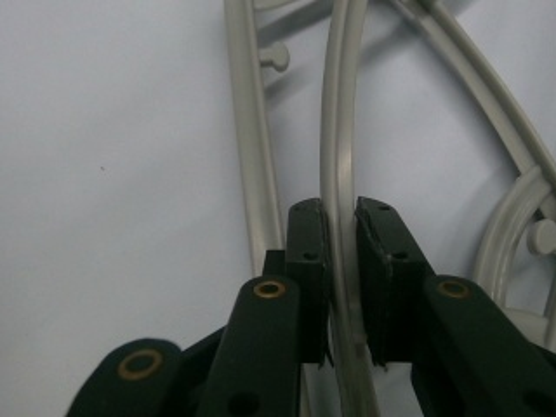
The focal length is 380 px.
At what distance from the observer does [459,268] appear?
117 millimetres

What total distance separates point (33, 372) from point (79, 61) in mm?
116

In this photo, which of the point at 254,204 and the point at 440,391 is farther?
the point at 254,204

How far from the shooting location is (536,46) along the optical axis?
0.444 feet

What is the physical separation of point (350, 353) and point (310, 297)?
1.8cm

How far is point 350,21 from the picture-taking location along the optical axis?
11.1 centimetres

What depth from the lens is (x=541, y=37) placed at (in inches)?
5.35

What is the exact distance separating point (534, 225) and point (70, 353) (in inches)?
5.61

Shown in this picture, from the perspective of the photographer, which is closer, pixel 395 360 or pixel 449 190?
pixel 395 360

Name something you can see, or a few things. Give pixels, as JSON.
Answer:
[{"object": "hanger", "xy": [339, 165]}]

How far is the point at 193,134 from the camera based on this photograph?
5.53 inches

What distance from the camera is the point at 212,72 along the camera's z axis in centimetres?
14.7

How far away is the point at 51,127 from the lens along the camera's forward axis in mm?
148

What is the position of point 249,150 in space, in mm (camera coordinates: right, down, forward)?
(-8, -17, 112)

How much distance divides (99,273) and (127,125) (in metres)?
0.055

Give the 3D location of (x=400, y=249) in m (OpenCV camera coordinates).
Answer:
(0.025, 0.008, 0.076)

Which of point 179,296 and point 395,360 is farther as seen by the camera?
point 179,296

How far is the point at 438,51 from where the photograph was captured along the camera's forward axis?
5.46 inches
